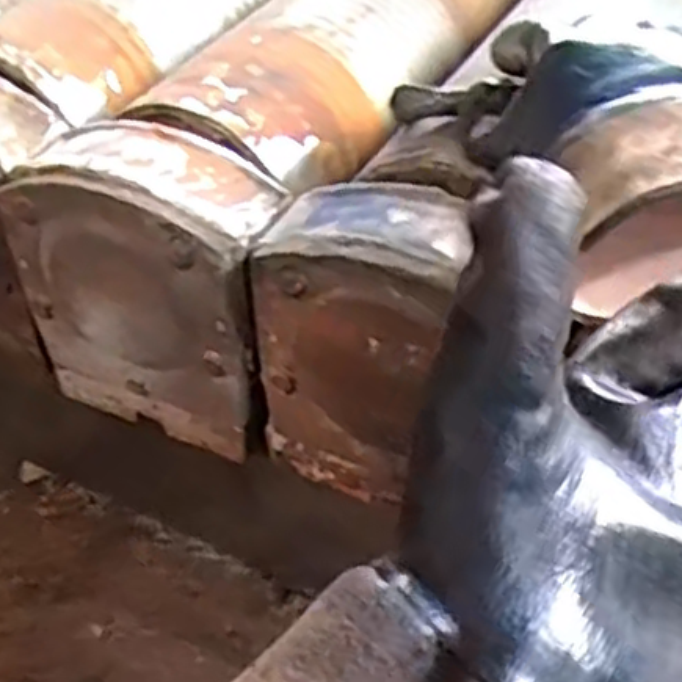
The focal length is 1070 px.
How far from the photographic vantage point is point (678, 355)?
0.320m

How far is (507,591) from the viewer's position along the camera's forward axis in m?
0.271

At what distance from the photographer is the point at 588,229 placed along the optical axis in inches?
16.94

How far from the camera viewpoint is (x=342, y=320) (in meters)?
0.553

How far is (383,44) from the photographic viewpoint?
72.7 cm

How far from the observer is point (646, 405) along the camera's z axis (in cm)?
31.5

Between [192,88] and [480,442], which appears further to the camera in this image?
[192,88]

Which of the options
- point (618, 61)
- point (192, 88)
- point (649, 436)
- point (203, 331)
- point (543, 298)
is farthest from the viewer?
point (192, 88)

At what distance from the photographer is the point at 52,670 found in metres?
0.871

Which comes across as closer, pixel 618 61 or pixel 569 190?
pixel 569 190

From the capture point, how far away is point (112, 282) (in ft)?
1.938

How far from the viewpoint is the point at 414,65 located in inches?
29.36

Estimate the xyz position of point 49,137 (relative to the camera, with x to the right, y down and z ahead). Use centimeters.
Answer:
(-17.9, -12.5, 64.8)

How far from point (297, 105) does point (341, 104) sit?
0.126ft

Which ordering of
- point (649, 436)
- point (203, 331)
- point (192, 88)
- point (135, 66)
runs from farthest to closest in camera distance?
point (135, 66) > point (192, 88) > point (203, 331) > point (649, 436)

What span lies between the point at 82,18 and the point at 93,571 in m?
0.487

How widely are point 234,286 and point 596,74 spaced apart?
0.208 metres

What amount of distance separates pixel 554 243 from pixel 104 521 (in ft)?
2.629

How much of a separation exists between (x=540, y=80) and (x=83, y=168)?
243 mm

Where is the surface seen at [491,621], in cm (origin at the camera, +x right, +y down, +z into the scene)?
(3.8, 7.0, 26.9)

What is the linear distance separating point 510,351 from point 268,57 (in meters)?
0.444

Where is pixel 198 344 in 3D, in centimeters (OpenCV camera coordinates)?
(-8.0, 0.2, 59.4)

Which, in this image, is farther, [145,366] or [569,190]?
[145,366]
